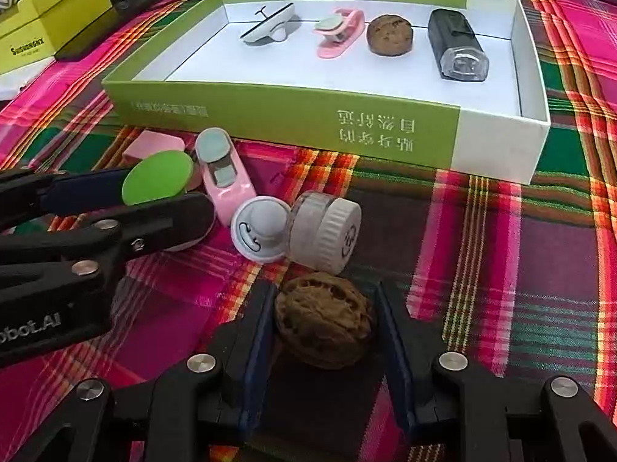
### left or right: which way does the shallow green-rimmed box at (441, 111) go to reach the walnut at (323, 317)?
left

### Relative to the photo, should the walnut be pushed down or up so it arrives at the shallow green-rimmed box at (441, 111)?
up

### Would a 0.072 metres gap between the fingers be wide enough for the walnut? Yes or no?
yes

